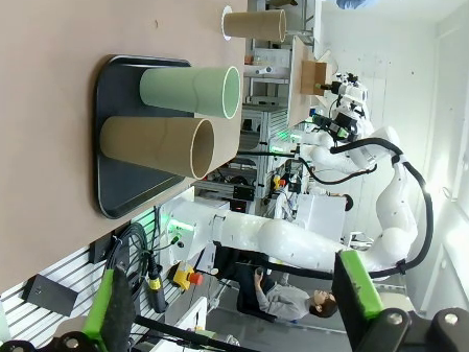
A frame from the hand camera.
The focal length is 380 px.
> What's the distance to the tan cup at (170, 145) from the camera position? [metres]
0.501 metres
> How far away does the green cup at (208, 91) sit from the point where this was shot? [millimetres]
581 millimetres
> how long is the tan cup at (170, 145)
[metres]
0.173 metres
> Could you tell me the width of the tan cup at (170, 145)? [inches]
2.8 inches
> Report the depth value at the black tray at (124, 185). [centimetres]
64.0 centimetres
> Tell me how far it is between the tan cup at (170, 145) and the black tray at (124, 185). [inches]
7.1 inches
